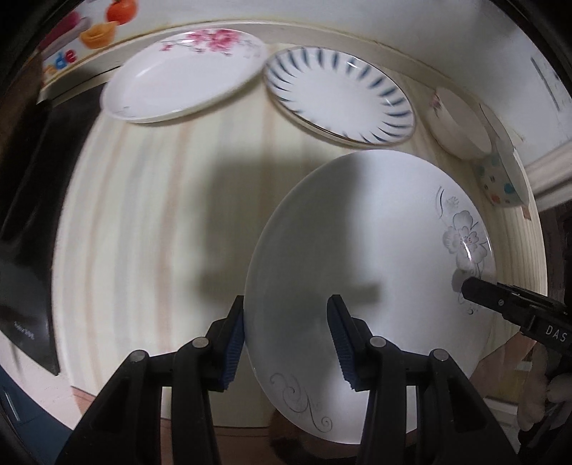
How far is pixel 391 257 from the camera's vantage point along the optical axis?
15.4cm

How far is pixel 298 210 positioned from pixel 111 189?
0.765 ft

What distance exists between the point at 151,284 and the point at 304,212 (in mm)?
162

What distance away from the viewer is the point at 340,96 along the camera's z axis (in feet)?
0.832

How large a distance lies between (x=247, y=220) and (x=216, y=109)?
15.5cm

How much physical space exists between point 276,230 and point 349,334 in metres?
0.058

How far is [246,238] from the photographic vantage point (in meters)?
0.195

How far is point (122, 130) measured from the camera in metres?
0.205

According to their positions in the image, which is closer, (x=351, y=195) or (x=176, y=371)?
(x=176, y=371)

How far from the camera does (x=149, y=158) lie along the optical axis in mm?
202

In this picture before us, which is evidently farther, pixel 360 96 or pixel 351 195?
pixel 360 96

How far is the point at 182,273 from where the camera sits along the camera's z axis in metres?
0.180

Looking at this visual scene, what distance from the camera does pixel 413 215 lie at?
0.479 ft

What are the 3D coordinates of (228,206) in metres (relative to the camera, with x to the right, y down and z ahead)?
(-0.060, -0.033, 0.199)

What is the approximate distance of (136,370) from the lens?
5.1cm

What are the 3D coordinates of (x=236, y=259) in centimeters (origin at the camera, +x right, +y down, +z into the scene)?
(-4.9, 1.6, 19.0)

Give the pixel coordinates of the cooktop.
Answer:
[21, 214]
